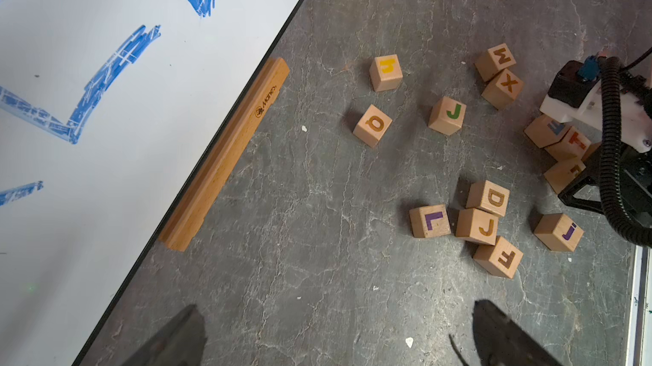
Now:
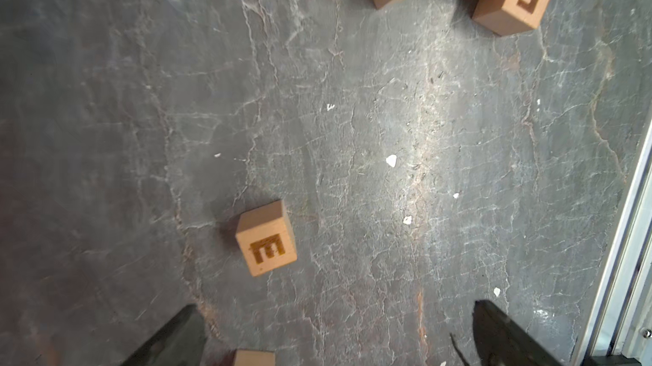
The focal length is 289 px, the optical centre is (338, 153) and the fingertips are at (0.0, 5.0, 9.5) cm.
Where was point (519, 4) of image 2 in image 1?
[499, 261]
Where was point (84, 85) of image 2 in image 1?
[247, 234]
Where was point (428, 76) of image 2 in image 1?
[442, 287]
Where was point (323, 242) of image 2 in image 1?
out of view
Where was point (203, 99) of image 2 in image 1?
[304, 260]
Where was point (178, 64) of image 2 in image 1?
[298, 236]
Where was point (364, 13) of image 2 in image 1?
[406, 237]
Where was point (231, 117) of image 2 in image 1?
[315, 275]
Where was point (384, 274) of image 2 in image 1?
out of view
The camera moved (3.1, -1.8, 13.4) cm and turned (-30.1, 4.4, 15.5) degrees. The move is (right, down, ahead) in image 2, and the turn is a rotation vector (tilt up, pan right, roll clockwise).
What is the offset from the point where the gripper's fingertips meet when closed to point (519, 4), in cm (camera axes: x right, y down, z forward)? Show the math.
Same point in image 1: (499, 261)
Lens distortion: small, but non-square pixels can throw off triangulation
Estimated depth ≈ 17.9 cm
Right of the camera ≈ 11.2 cm
Down from the camera ≈ -8.7 cm
From the fingertips = (right, down, depth) − fingertips = (11.2, -8.7, 17.9) − (0.0, 5.0, 9.5) = (11.2, -13.7, 8.4) cm
Between the fingers? no
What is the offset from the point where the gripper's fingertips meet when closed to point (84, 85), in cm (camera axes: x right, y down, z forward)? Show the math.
Same point in image 1: (247, 234)
Lens distortion: small
With the camera's turn undone = (247, 234) rotated by (30.1, -4.4, -15.5) degrees = (229, 105)
Shift in x = 229 − 84 = 145 px
Pixels from centre = 229 − 338 = -109 px
Depth = (focal length × move right − pixels from centre × move ahead) / shift = (289 × 3.1 − (-109) × 13.4) / 145 = (895.9 − (-1460.6)) / 145 = 2356.5 / 145 = 16.3 cm
Right of the camera ≈ -14.3 cm
Down from the camera ≈ -3.6 cm
From the fingertips = (right, down, depth) − fingertips = (-14.3, -3.6, 16.3) − (0.0, 5.0, 9.5) = (-14.3, -8.6, 6.8) cm
Between the fingers? no
